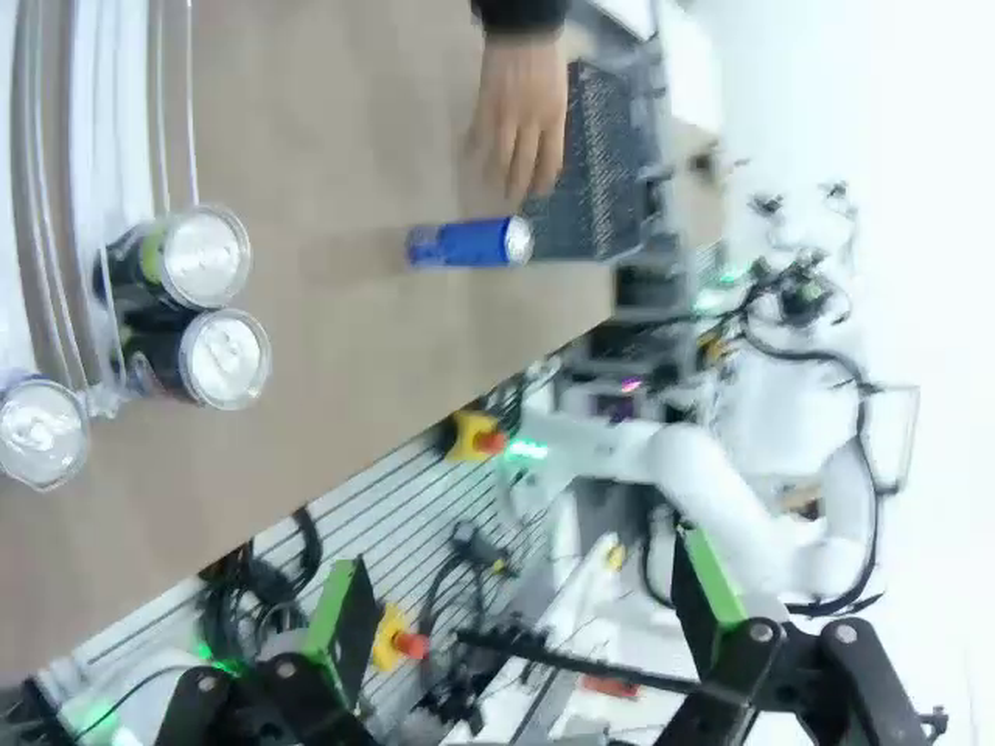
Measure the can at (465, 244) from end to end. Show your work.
Real size ≈ 14.1 cm
Endpoints: (407, 249), (531, 239)
Size in pixels = √((531 − 407)² + (249 − 239)²) = 124 px
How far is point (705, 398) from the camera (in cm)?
262.8
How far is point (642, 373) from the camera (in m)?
2.759
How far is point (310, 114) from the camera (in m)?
0.478
